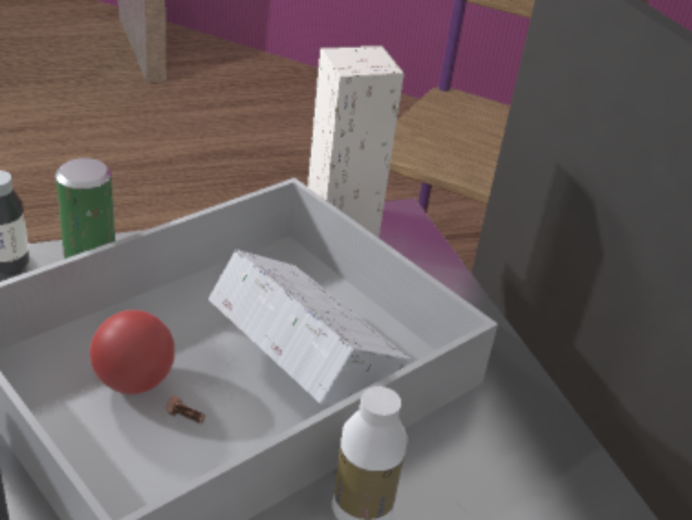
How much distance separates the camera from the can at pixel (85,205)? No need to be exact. 88cm
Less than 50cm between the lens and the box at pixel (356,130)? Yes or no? No
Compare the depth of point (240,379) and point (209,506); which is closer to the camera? Point (209,506)
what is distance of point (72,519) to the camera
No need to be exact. 69cm
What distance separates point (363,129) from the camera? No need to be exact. 98cm
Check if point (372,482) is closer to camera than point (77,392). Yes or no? Yes
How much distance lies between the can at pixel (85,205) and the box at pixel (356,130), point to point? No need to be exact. 29cm
